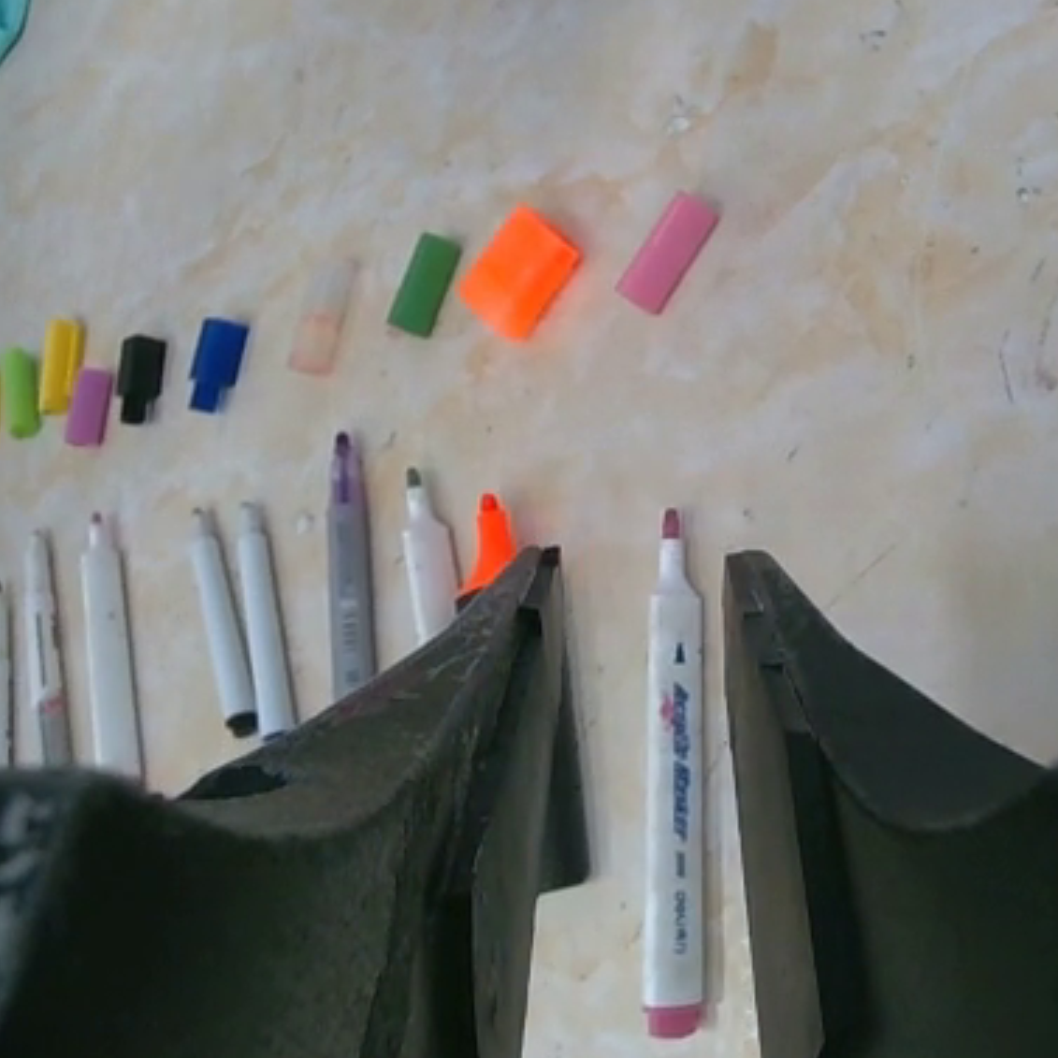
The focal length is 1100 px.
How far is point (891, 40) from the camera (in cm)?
26.2
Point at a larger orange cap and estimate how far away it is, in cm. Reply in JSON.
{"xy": [517, 273], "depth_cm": 30.1}
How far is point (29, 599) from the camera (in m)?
0.423
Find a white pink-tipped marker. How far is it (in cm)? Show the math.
Position in the image: (674, 792)
Edges: (674, 512), (674, 1036)
Span in pixels = 1036 − 512 = 524 px
True span ≈ 11.2 cm
Depth = focal length × true span ÷ span in pixels = 1100 × 11.2 ÷ 524 = 23.5 cm
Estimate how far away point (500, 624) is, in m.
0.114
